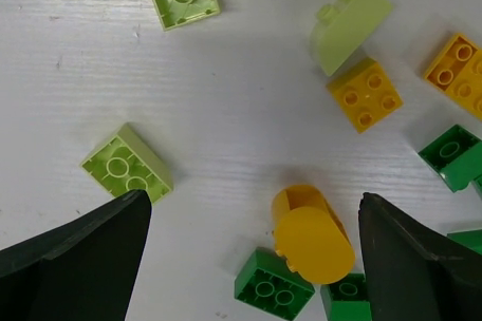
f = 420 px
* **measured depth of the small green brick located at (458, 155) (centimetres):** 25.2
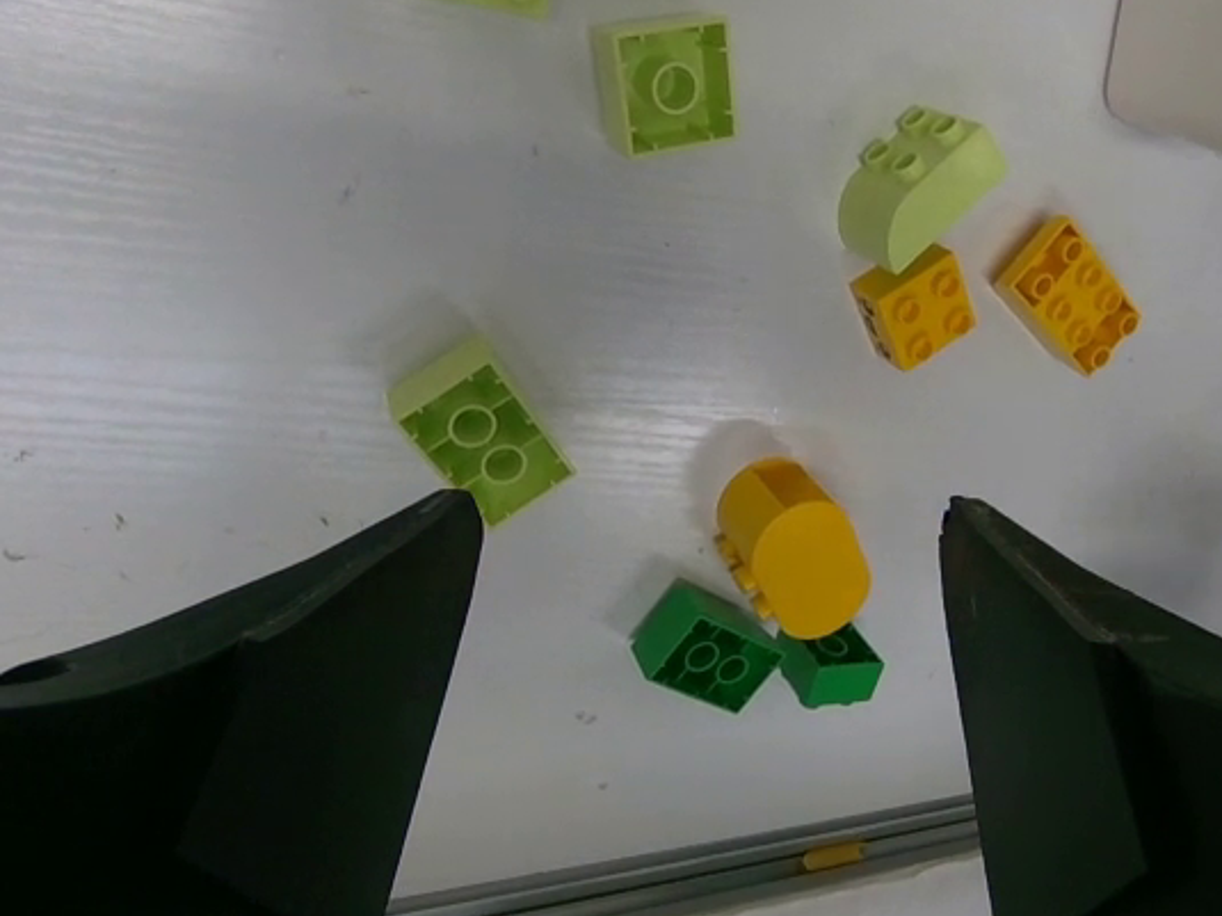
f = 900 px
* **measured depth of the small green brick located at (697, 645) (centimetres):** 32.2
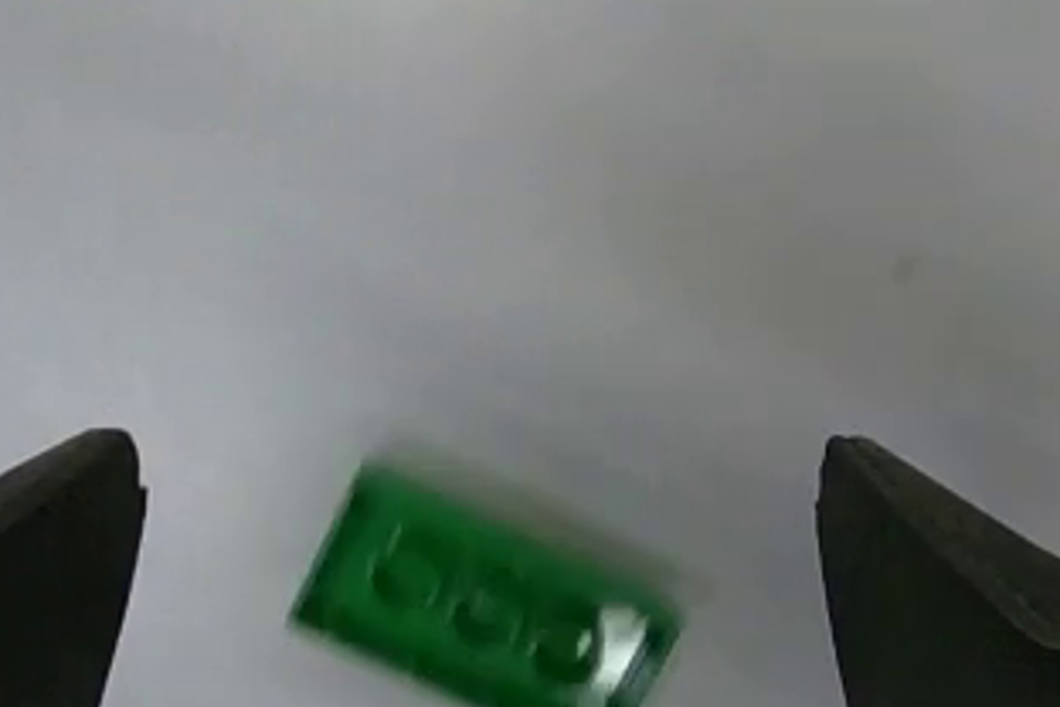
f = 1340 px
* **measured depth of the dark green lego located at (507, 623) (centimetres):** 24.1
